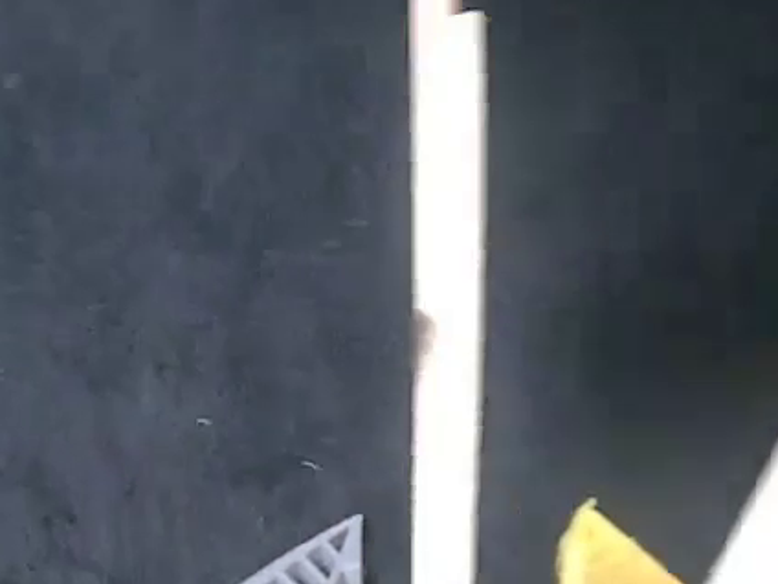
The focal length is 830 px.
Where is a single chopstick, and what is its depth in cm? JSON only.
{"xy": [446, 316], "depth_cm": 18.2}
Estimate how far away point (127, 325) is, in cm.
18.7
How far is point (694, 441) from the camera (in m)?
0.19
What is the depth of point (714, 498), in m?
0.19
